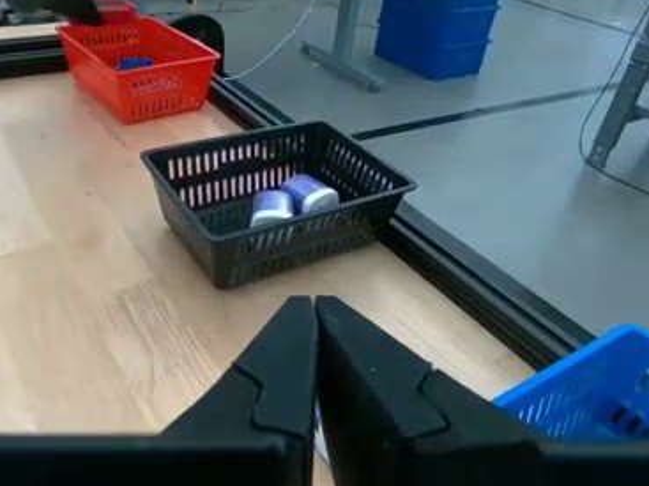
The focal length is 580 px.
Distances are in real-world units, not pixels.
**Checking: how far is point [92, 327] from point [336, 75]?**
approximately 2.690 m

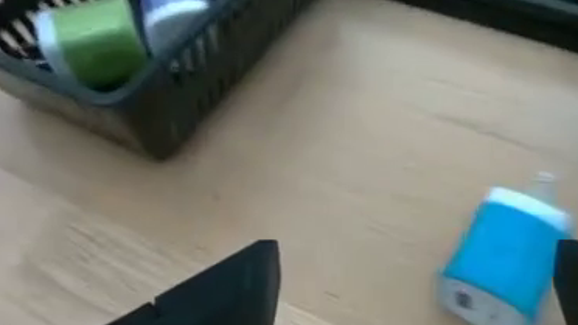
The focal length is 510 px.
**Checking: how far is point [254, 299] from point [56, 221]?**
approximately 0.123 m

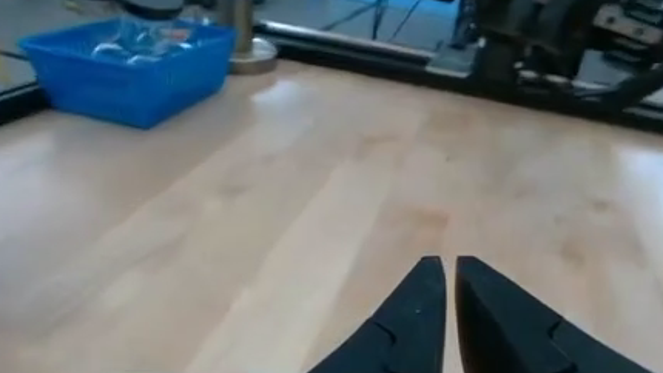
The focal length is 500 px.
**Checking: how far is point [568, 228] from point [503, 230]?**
approximately 0.052 m

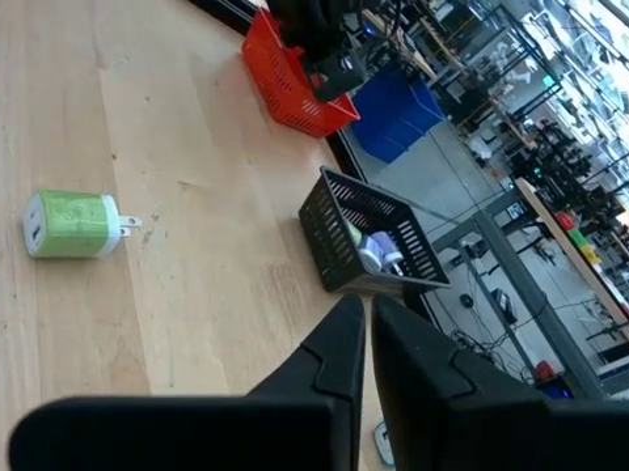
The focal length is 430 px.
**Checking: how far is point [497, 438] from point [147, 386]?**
approximately 0.205 m

